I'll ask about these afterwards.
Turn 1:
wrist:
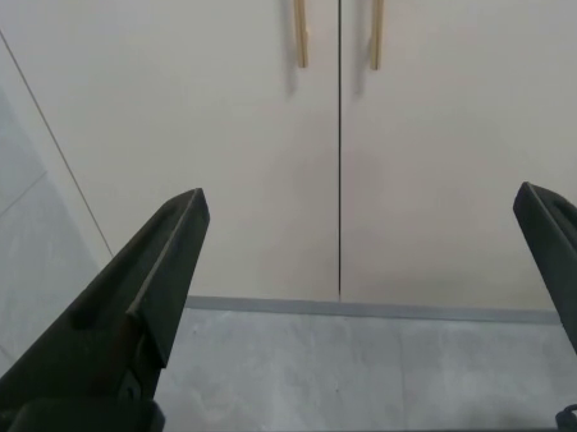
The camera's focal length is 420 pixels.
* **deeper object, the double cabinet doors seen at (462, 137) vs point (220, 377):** point (220, 377)
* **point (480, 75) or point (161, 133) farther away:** point (161, 133)
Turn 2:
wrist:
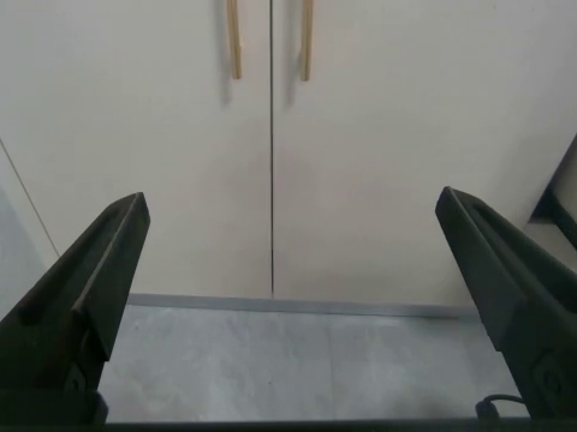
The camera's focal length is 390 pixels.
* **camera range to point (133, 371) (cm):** 71.4
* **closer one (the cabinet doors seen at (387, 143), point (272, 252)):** cabinet doors seen at (387, 143)
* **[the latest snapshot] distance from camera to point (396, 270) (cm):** 68.2
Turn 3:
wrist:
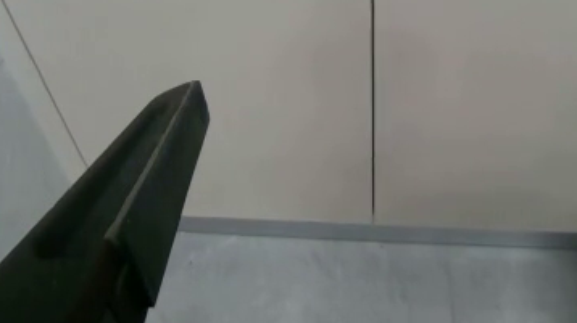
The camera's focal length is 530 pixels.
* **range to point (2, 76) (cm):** 61.6
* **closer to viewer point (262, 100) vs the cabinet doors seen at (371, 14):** cabinet doors seen at (371, 14)
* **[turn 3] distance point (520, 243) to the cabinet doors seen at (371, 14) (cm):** 48.6
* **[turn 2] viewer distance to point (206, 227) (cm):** 61.0
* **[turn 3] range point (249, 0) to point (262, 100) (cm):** 12.5
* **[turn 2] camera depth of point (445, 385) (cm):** 73.7
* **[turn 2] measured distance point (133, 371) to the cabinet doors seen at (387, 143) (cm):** 61.6
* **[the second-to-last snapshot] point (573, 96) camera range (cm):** 48.8
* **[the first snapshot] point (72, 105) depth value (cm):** 53.5
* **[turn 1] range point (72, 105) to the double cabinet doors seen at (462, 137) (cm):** 49.1
